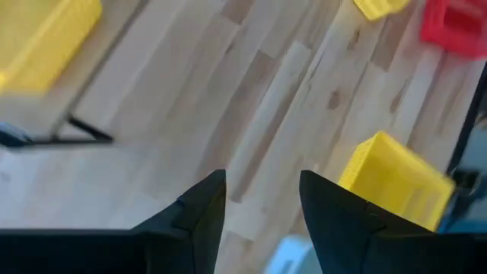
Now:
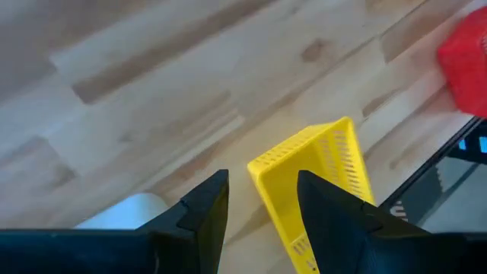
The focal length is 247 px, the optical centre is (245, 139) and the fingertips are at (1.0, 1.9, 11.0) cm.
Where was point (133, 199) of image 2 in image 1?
[286, 239]
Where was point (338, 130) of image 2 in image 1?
[378, 141]
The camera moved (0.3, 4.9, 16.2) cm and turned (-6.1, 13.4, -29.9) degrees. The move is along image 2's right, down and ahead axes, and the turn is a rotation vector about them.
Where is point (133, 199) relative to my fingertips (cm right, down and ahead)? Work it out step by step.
In image 1: (286, 239)
Lens distortion: small
Without the rotation = (286, 239) rotated by (6.1, -13.4, 29.9) degrees = (183, 204)
Parallax in x = 183 − 133 = 50 px
Pixels from centre = 183 − 245 = -62 px
Depth = (focal length × move right − pixels from centre × move ahead) ÷ parallax = (247 × 0.3 − (-62) × 16.2) ÷ 50 = (74.1 − (-1004.4)) ÷ 50 = 1078.5 ÷ 50 = 21.6 cm
Right of the camera = (x − centre x) × depth ÷ focal length = (133 − 245) × 21.6 ÷ 247 = -9.8 cm
Down from the camera = (y − centre y) × depth ÷ focal length = (199 − 139) × 21.6 ÷ 247 = 5.2 cm
Offset = (right, down, depth) − fingertips = (-9.8, 5.2, 21.6) − (1.0, 1.9, 11.0) = (-10.8, 3.3, 10.6) cm
Would closing now pinch that exact spot? no
